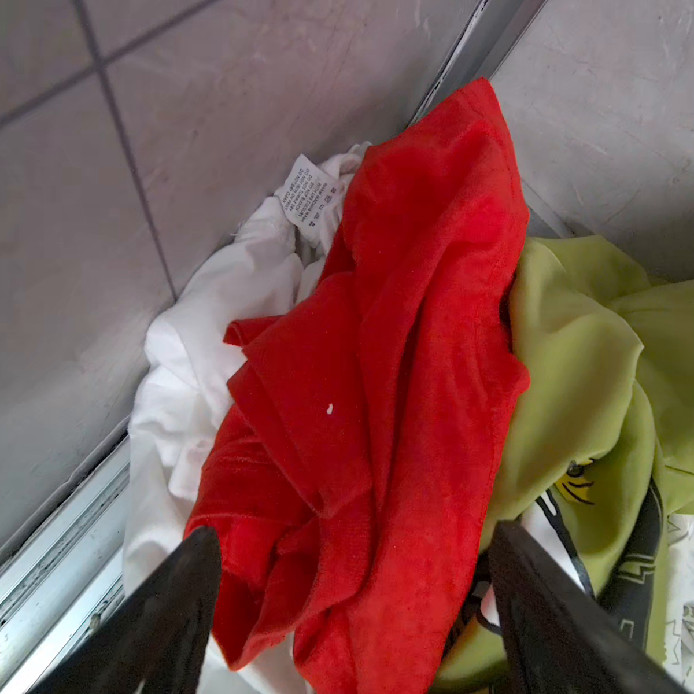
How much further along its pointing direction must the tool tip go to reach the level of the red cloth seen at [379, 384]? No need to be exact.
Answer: 5 cm
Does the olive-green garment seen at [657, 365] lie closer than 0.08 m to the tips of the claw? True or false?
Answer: false
